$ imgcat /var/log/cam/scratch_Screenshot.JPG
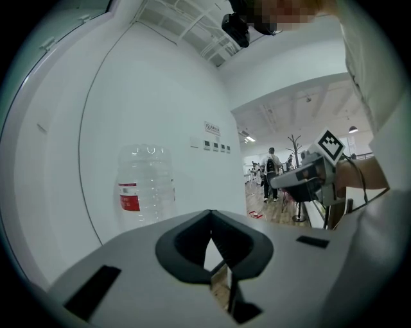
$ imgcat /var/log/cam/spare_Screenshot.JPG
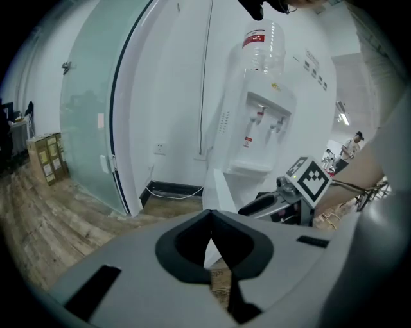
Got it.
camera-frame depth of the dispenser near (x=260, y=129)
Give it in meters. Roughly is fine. 0.39 meters.
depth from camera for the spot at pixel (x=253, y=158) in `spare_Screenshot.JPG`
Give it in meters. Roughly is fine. 0.44 meters.
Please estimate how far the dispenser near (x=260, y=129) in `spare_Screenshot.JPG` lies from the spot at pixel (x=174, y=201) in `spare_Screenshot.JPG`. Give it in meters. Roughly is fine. 0.74 meters.
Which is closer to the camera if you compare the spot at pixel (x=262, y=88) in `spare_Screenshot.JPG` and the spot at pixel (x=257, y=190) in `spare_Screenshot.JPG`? The spot at pixel (x=262, y=88) in `spare_Screenshot.JPG`.
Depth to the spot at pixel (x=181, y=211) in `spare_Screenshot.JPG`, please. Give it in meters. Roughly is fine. 0.64 meters.
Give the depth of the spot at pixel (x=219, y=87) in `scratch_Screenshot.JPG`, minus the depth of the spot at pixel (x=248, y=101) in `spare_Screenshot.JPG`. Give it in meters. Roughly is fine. 1.08 meters.
